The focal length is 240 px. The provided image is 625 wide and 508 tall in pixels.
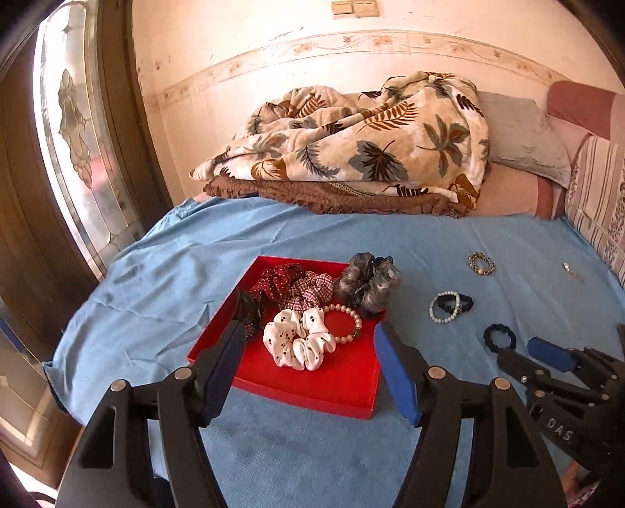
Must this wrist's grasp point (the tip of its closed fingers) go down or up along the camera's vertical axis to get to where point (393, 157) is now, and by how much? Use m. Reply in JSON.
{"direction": "up", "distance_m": 0.282}

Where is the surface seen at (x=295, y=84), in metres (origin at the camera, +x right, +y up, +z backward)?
(-0.060, 0.678, -0.732)

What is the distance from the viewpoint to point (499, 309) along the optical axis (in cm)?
30.1

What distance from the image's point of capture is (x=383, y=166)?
1.697 ft

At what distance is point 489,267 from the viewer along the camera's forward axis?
14.75 inches

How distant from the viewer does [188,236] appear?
0.61 m

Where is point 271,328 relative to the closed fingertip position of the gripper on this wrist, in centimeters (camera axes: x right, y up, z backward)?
(-4.9, -4.7, -15.9)

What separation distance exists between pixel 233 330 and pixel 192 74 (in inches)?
47.72

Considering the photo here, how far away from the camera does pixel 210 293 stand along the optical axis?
417mm

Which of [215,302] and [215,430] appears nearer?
[215,430]

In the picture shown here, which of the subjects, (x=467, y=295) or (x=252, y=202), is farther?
(x=252, y=202)

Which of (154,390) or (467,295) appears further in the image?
(467,295)

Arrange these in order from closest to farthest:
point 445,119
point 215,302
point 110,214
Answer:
point 215,302 → point 445,119 → point 110,214

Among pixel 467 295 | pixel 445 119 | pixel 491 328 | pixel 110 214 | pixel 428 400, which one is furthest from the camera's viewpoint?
pixel 110 214

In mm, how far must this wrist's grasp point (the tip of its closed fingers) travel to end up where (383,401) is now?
183

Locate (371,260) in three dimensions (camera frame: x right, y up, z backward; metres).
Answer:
(0.088, 0.002, -0.342)

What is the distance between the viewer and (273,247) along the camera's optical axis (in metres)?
0.51

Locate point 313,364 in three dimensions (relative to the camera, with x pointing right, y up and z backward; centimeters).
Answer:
(0.4, -12.1, -26.8)

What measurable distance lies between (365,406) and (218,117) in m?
1.14

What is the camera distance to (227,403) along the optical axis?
24.5 cm

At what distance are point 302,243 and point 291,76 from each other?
2.298 feet

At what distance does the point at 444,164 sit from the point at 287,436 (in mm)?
631

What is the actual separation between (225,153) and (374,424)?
2.722ft

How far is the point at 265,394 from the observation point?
245 mm

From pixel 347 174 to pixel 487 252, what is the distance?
37.6cm

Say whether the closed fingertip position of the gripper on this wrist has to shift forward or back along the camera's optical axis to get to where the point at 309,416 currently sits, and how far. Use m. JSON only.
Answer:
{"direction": "forward", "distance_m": 0.099}

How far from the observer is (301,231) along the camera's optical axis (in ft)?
1.85
